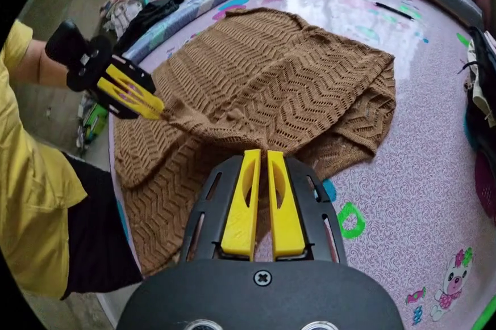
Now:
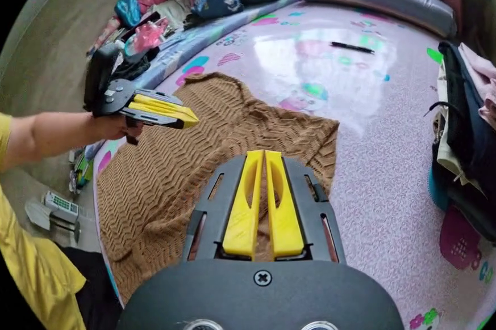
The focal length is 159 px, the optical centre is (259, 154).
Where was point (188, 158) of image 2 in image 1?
[241, 69]
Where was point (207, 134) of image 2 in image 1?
[263, 50]
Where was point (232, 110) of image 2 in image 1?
[289, 34]
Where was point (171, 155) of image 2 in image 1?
[218, 69]
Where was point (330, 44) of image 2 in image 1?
[374, 3]
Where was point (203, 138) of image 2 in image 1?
[257, 53]
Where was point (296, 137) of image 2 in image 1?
[359, 60]
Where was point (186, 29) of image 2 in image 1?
out of view
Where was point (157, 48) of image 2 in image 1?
out of view
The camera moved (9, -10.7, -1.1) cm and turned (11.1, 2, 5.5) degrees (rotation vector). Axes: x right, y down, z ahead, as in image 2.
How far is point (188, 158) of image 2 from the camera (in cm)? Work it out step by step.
Same point in image 1: (241, 69)
Lens distortion: too large to triangulate
Depth ≈ 30.8 cm
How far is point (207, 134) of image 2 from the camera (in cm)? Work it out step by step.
Same point in image 1: (263, 50)
Lens distortion: too large to triangulate
Depth ≈ 32.7 cm
